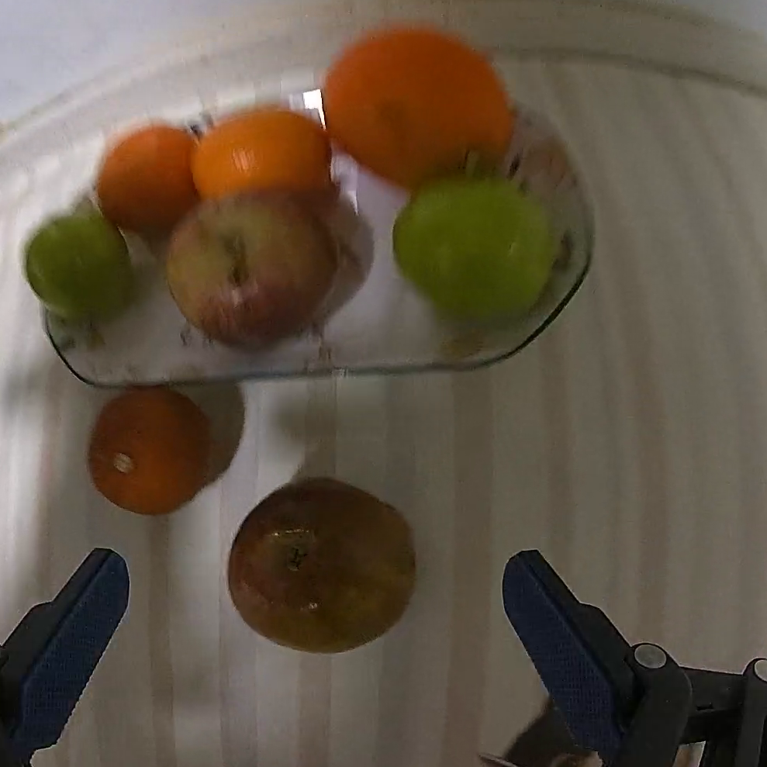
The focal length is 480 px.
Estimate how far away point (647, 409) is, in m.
0.172
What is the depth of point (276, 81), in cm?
25.6
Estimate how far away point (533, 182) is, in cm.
18.5
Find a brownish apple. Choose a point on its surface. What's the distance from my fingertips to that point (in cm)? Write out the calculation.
Where the fingertips would meet: pixel (317, 553), depth ≈ 12.9 cm
Brownish apple: pixel (322, 564), depth ≈ 14.4 cm
Ahead = object depth − fingertip depth = 14.4 − 12.9 = 1.5 cm
Right of the fingertips ≈ 0.2 cm
Down from the fingertips ≈ 0.8 cm
Total distance = √(ahead² + right² + down²) = √(1.5² + 0.2² + 0.8²) = 1.7 cm
